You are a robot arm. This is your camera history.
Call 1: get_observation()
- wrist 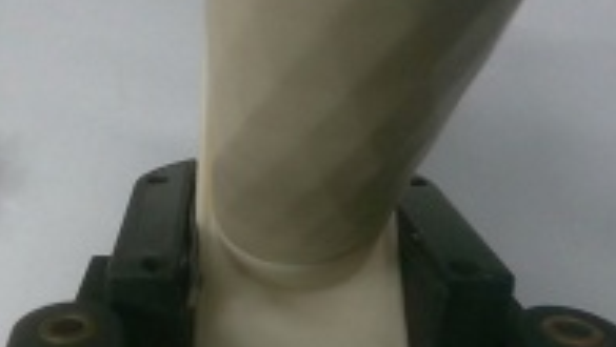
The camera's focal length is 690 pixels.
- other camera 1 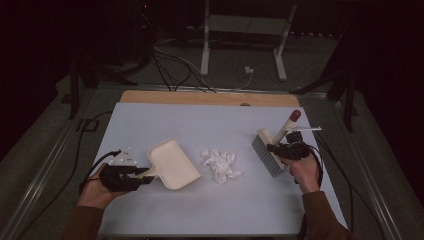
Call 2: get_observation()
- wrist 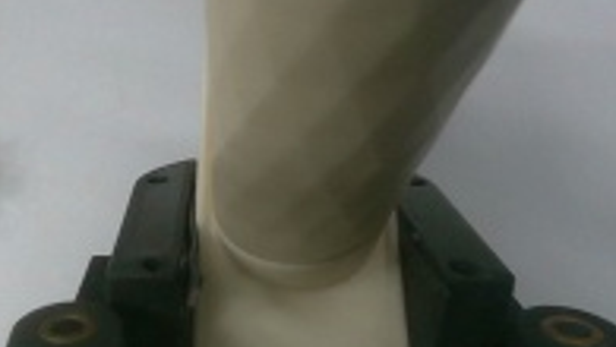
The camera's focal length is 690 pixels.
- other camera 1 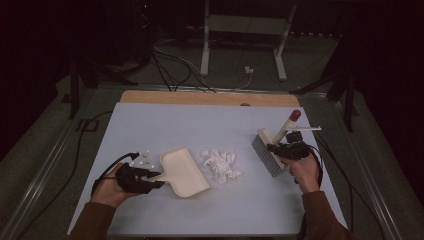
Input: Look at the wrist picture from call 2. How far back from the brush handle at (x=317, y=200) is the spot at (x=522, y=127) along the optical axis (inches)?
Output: 4.6 inches.
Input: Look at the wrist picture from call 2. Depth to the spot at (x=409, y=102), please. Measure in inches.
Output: 2.3 inches.
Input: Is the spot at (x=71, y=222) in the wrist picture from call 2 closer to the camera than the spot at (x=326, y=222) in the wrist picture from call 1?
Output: Nope.
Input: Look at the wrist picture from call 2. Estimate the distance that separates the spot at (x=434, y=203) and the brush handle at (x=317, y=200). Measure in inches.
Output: 1.2 inches.
